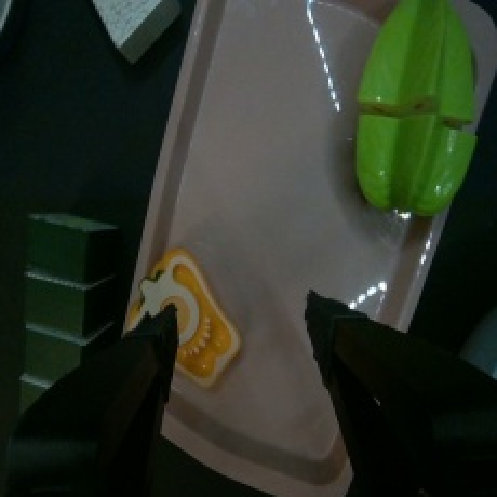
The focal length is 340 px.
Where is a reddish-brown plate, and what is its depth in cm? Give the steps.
Location: (275, 195)
Endpoints: (149, 206), (427, 273)
Size in pixels = sqrt((427 - 149)**2 + (273 - 206)**2) = 286 px
Real size ~ 14.5 cm
Distance = focal length * real size / size in pixels = 340 * 14.5 / 286 = 17.2 cm
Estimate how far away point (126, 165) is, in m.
0.193
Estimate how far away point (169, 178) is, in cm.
18.1
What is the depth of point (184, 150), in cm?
18.4
